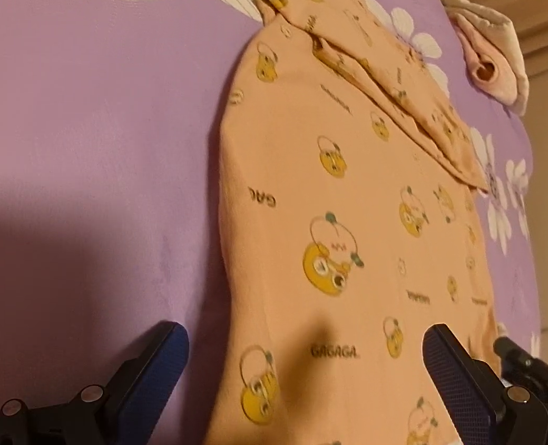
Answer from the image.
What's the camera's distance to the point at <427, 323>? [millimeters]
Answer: Approx. 216 millimeters.
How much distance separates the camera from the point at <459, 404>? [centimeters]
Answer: Approx. 7.3 centimeters.
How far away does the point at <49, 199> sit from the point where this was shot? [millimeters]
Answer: Approx. 95 millimeters.
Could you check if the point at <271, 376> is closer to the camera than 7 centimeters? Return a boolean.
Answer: False
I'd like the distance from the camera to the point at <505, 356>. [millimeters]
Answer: Approx. 224 millimeters.
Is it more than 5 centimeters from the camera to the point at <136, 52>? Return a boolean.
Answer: True
